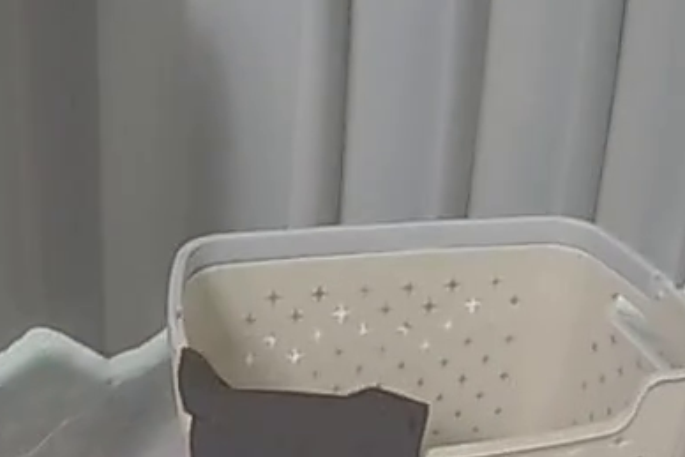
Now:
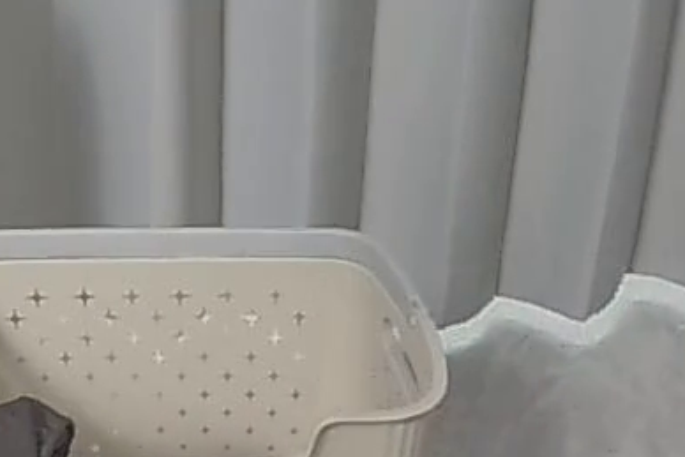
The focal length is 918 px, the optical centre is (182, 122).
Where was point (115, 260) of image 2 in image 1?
[350, 255]
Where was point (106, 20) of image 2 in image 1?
[244, 26]
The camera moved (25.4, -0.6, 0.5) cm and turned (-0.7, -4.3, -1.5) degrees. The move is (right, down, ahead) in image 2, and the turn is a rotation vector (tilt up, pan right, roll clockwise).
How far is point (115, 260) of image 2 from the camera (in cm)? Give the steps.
Same point in image 1: (350, 255)
Lens distortion: small
Without the rotation = (350, 255) rotated by (0.7, 4.3, 1.5) degrees = (418, 251)
Parallax in x = 418 − 115 = 303 px
Pixels from centre = 418 − 182 = 236 px
Depth = (focal length × move right − pixels from centre × move ahead) ÷ parallax = (918 × 25.4 − 236 × 0.5) ÷ 303 = (23317.2 − 118) ÷ 303 = 23199.2 ÷ 303 = 76.6 cm
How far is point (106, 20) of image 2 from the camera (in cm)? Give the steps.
Same point in image 1: (244, 26)
Lens distortion: small
Without the rotation = (244, 26) rotated by (0.7, 4.3, 1.5) degrees = (316, 16)
Parallax in x = 316 − 106 = 210 px
Pixels from centre = 316 − 182 = 134 px
Depth = (focal length × move right − pixels from centre × move ahead) ÷ parallax = (918 × 25.4 − 134 × 0.5) ÷ 210 = (23317.2 − 67) ÷ 210 = 23250.2 ÷ 210 = 110.7 cm
